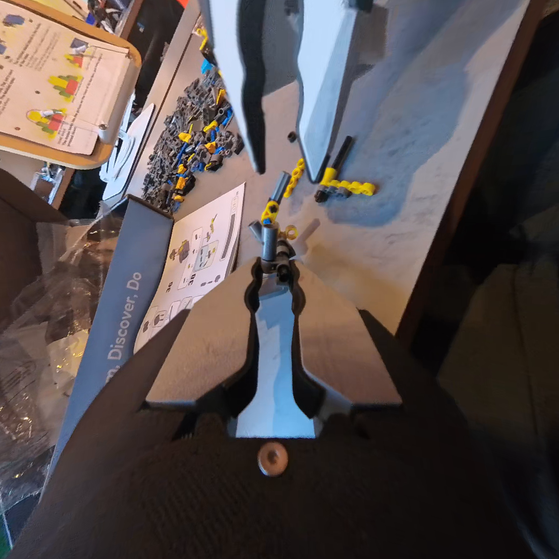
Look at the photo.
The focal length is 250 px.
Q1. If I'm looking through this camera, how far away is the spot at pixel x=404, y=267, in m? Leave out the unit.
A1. 0.126

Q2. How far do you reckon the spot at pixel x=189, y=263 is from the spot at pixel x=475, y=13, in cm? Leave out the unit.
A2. 26.7

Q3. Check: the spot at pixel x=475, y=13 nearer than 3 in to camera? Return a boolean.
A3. False

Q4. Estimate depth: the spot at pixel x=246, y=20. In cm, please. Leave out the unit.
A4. 12.1

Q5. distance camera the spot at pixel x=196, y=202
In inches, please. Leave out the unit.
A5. 11.6

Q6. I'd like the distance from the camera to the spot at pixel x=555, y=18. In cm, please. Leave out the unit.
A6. 21.1

